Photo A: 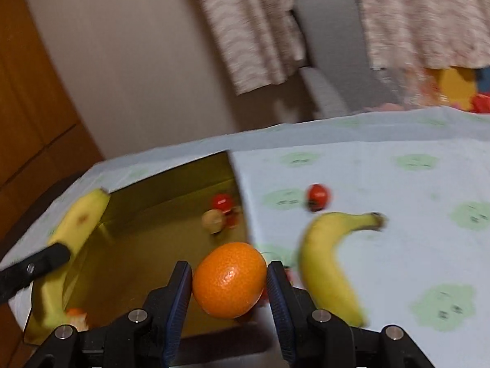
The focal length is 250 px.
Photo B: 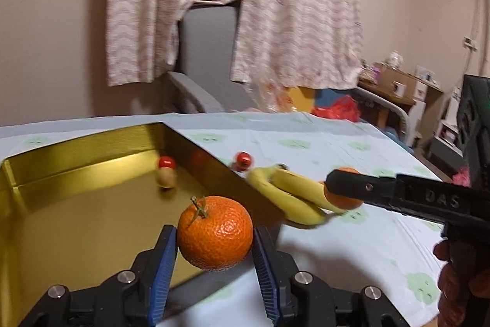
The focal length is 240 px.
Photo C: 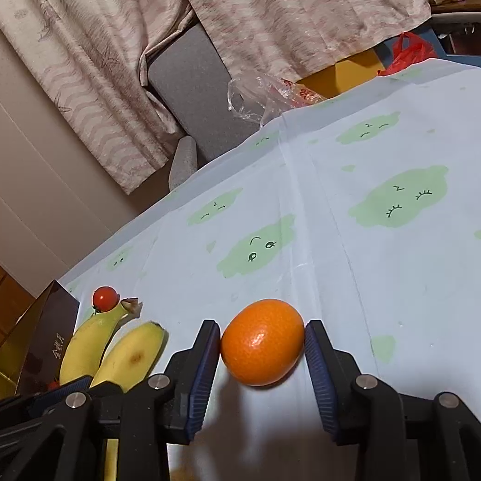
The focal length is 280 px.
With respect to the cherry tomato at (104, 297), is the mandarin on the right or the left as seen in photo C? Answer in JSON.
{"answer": "right"}
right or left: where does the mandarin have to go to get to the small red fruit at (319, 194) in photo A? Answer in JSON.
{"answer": "right"}
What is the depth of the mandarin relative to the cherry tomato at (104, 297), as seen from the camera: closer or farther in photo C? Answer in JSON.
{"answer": "closer"}
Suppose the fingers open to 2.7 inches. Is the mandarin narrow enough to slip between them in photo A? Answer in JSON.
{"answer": true}
